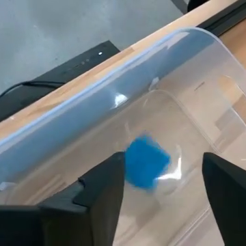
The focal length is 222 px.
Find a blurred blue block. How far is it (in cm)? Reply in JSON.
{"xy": [146, 161], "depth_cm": 15.4}
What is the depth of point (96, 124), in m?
0.194
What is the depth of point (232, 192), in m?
0.078
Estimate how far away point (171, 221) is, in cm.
19.1
